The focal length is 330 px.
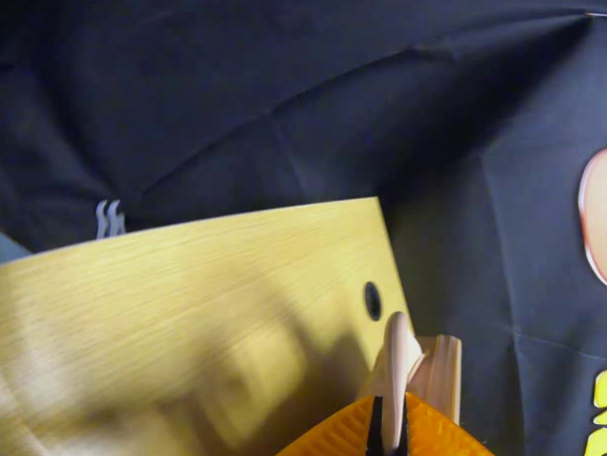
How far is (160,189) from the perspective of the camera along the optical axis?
2.040ft

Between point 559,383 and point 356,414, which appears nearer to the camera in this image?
point 356,414

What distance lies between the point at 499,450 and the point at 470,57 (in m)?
0.876

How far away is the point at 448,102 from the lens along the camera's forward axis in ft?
1.312

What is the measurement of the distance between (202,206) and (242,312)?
1.564 feet

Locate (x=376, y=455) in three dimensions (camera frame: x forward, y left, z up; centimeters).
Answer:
(7.5, -1.7, -8.2)

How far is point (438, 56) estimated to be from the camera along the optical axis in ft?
1.222

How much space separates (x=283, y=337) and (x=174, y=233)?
0.105m

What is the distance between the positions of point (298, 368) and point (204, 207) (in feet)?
1.558

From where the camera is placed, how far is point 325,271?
273 millimetres

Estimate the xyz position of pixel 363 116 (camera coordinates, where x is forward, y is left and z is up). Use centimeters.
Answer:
(46.2, -8.2, 20.0)

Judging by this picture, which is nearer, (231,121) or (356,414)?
(356,414)

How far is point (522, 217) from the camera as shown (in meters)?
0.374

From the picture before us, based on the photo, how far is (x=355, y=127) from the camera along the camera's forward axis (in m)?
0.475

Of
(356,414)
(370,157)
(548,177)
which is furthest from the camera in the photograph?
(370,157)

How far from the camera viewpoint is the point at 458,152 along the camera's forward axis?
40.8 cm

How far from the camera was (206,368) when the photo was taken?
0.134m

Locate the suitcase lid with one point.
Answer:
(398, 355)
